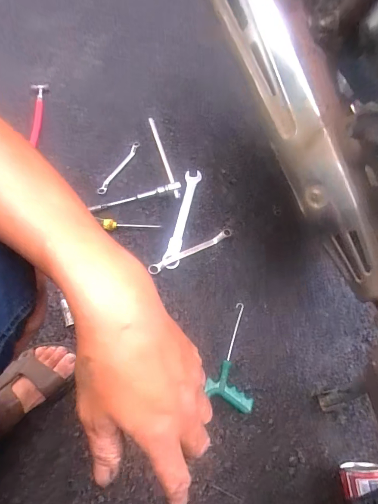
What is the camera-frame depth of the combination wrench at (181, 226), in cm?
72.6
